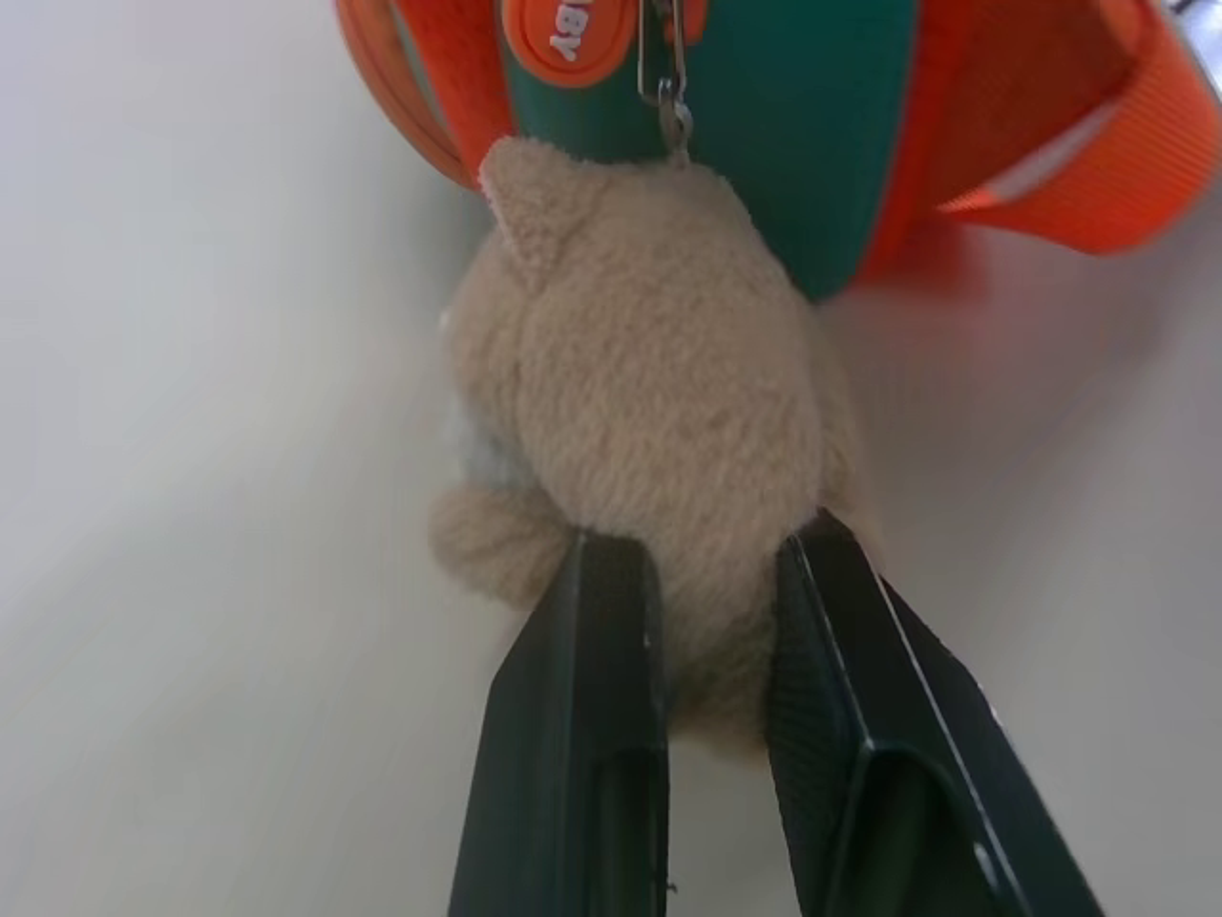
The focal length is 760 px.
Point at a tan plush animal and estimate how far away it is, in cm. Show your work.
Location: (646, 377)
Opposite edges: (469, 418), (858, 478)
Apparent size = √((858 − 469)² + (478 − 418)²) = 394 px
Physical size ≈ 4.7 cm
Distance from the camera = focal length × physical size ÷ apparent size = 760 × 4.7 ÷ 394 = 9.1 cm
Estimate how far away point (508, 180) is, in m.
0.10
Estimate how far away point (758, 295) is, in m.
0.09
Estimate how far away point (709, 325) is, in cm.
8.6
